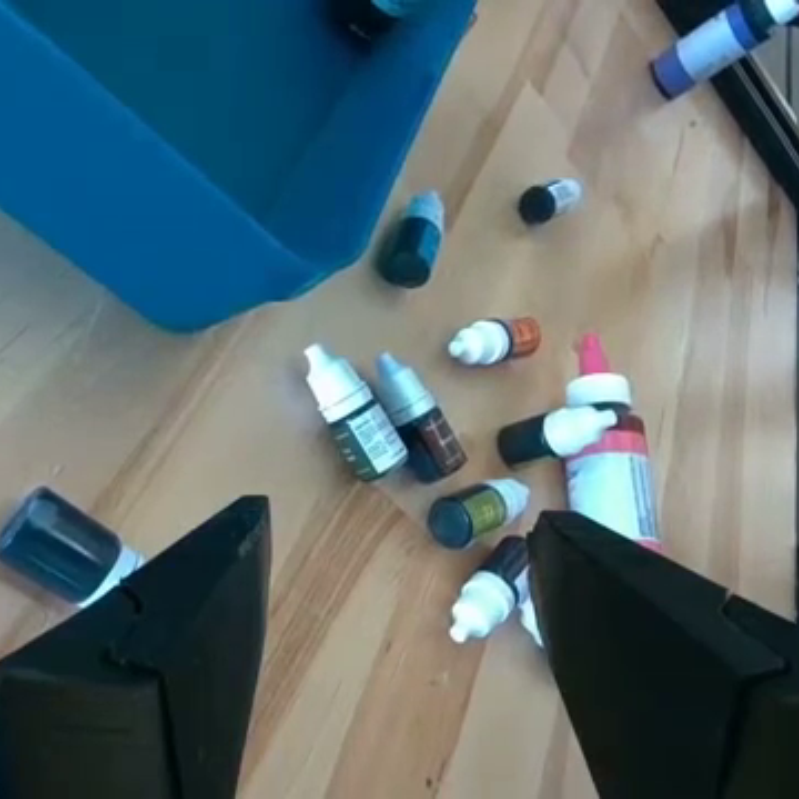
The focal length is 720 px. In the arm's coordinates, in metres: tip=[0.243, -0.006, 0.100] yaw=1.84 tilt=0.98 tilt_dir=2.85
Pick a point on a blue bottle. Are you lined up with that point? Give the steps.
Blue bottle: pixel (58, 544)
Where the gripper would land if lowered vertically: (116, 618)
Offset right in the image ≈ -0.023 m
Offset up in the image ≈ 0.013 m
Image right, in the arm's axes = (cos(yaw), sin(yaw)) = (cos(1.84), sin(1.84)) = (-0.266, 0.964)
Image up, in the arm's axes = (-sin(yaw), cos(yaw)) = (-0.964, -0.266)
Move = offset right * image right + offset up * image up = -0.023 * (-0.266, 0.964) + 0.013 * (-0.964, -0.266) = (-0.006, -0.026) m
New position = tip + move = (0.243, -0.006) + (-0.006, -0.026) = (0.237, -0.032) m
Length of the move = sqrt((-0.006)^2 + (-0.026)^2) = 0.027 m
Lined up (within 0.02 m)? 0.027 >= 0.02, so no
